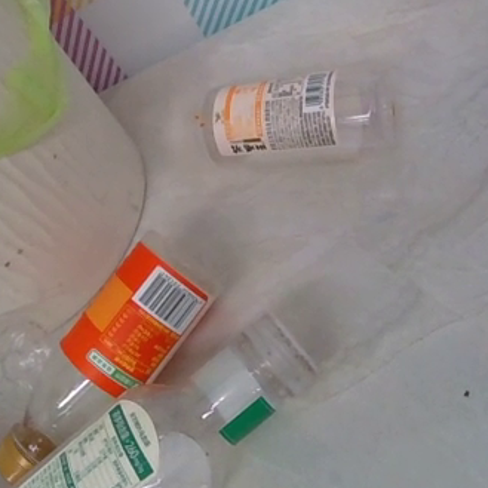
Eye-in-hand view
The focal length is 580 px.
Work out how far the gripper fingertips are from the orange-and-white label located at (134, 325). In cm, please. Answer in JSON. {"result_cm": 23.8}
